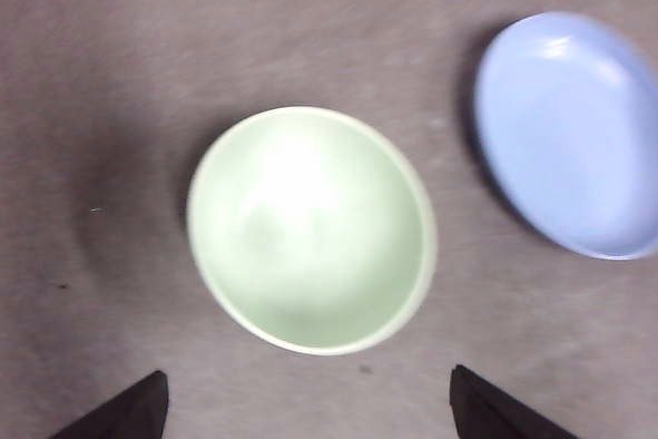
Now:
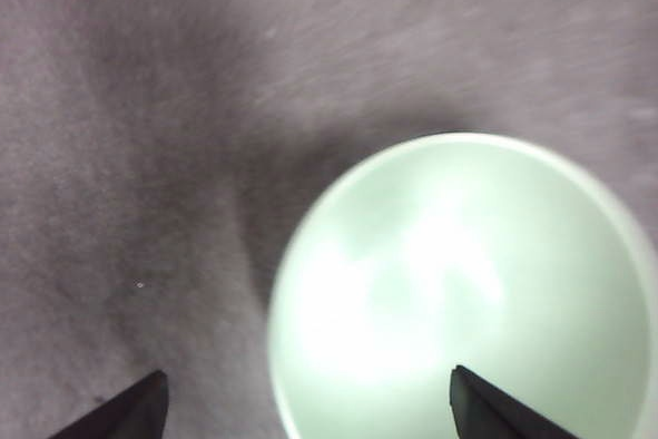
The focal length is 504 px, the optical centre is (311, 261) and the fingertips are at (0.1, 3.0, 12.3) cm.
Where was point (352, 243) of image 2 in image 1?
[239, 182]
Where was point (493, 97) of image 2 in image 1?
[339, 106]
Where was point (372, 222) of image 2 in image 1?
[250, 169]
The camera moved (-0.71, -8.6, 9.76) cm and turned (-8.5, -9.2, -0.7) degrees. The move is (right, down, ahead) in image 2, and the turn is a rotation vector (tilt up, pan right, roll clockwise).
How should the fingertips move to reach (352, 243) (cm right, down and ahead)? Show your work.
Match in image 1: (239, 182)
Lens distortion: small
Without the rotation = (239, 182) rotated by (8.5, 9.2, 0.7) degrees = (321, 104)
Parallax in y = 104 - 243 = -139 px
Pixels from centre = 104 - 261 = -157 px
Depth = (focal length * move down - pixels from centre * move ahead) / parallax = (504 * (-8.6) - (-157) * 9.76) / (-139) = (-4334.4 - (-1532.32)) / (-139) = -2802.08 / (-139) = 20.2 cm
Right of the camera = (x - centre x) * depth / focal length = (352 - 311) * 20.2 / 504 = 1.6 cm
Down from the camera = (y - centre y) * depth / focal length = (243 - 261) * 20.2 / 504 = -0.7 cm
From the fingertips = (right, down, depth) - fingertips = (1.6, -0.7, 20.2) - (0.1, 3.0, 12.3) = (1.5, -3.7, 7.9) cm
Between the fingers? no
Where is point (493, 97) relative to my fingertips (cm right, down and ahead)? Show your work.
Match in image 1: (339, 106)
Lens distortion: small
Without the rotation = (339, 106) rotated by (8.5, 9.2, 0.7) degrees = (429, 16)
Parallax in y = 16 - 97 = -81 px
Pixels from centre = 16 - 261 = -245 px
Depth = (focal length * move down - pixels from centre * move ahead) / parallax = (504 * (-8.6) - (-245) * 9.76) / (-81) = (-4334.4 - (-2391.2)) / (-81) = -1943.2 / (-81) = 24.0 cm
Right of the camera = (x - centre x) * depth / focal length = (493 - 311) * 24.0 / 504 = 8.7 cm
Down from the camera = (y - centre y) * depth / focal length = (97 - 261) * 24.0 / 504 = -7.8 cm
From the fingertips = (right, down, depth) - fingertips = (8.7, -7.8, 24.0) - (0.1, 3.0, 12.3) = (8.6, -10.8, 11.7) cm
Between the fingers? no
